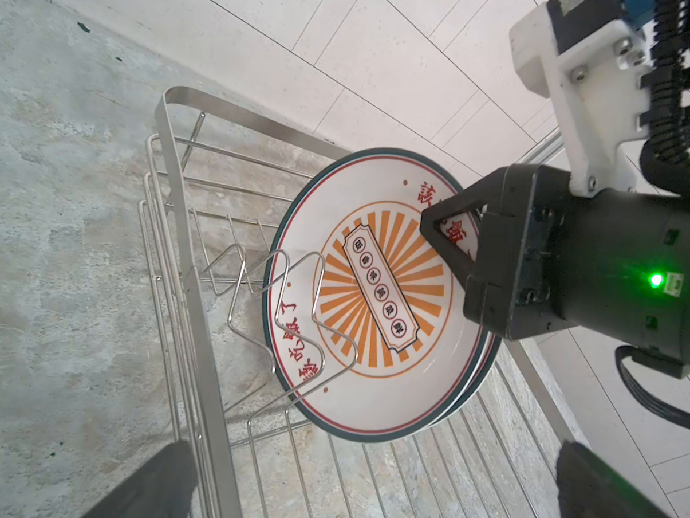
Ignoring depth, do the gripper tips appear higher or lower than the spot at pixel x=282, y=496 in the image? higher
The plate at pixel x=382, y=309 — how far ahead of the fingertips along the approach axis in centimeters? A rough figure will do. 16cm
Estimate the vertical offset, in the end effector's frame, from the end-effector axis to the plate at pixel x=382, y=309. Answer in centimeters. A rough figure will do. down: 8cm
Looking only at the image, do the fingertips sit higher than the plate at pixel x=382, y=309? no
